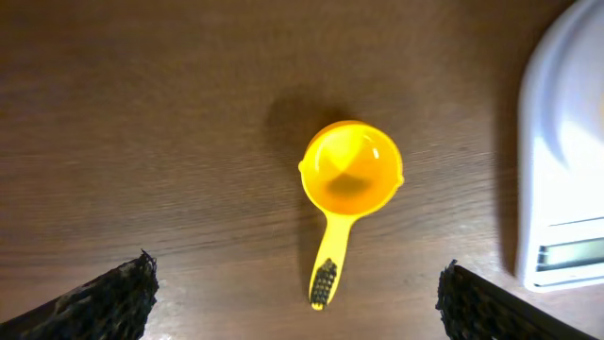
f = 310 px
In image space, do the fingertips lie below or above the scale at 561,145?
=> below
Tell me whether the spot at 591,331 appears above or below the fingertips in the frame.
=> below
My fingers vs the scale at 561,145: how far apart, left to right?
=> right: 171 mm
